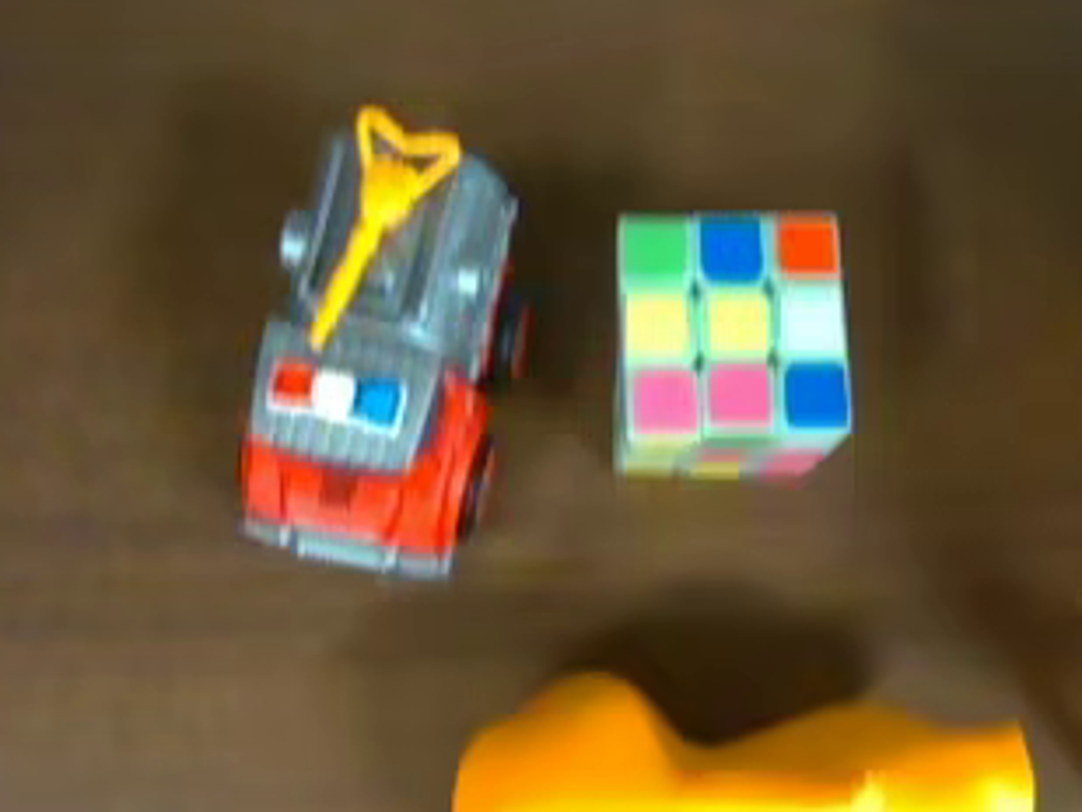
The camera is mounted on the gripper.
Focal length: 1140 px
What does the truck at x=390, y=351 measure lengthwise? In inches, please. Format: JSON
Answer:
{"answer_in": 4.3}
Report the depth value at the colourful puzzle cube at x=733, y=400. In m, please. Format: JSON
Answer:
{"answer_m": 0.279}
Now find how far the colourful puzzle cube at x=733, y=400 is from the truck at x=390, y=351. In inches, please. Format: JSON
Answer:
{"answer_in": 3.2}
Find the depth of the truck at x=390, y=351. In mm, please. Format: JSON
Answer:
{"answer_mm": 262}
